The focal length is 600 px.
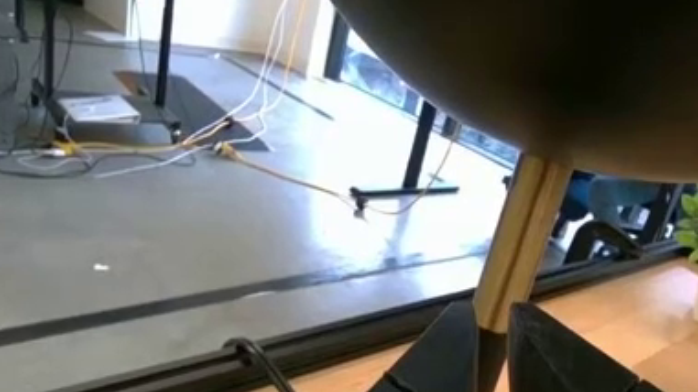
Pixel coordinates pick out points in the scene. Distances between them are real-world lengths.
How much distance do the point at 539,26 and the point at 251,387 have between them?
29.9 centimetres

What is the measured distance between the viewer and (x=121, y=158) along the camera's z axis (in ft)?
9.866

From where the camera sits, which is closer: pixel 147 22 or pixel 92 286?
pixel 92 286

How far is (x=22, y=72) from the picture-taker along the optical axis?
3.151 m

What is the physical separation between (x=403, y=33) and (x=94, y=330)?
1.876 meters

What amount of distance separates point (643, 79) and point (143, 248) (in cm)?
232.3

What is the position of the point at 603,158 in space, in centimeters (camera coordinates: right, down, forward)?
(4.7, -0.7, 10.5)

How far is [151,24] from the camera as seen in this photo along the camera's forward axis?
4466mm

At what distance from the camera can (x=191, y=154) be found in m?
3.227

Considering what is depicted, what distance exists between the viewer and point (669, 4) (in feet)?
0.227

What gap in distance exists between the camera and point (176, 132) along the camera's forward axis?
3.341 m

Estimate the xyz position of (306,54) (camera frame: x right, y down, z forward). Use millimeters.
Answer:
(-334, -1195, 5179)

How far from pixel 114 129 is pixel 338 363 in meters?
3.016

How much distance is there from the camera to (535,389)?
7.8 centimetres

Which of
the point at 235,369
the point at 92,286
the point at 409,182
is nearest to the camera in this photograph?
the point at 235,369

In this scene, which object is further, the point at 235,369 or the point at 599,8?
the point at 235,369

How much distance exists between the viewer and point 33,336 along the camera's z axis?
170.9cm

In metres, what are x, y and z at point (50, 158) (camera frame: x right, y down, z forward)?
(-1.304, -0.160, 2.830)

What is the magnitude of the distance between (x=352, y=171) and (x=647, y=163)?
3396mm

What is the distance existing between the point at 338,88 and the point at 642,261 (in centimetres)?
480.4

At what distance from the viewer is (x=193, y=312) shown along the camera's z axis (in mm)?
1952

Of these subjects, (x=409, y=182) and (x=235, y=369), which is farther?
(x=409, y=182)

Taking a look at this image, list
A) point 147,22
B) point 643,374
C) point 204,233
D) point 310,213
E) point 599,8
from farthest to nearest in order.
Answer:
point 147,22, point 310,213, point 204,233, point 643,374, point 599,8
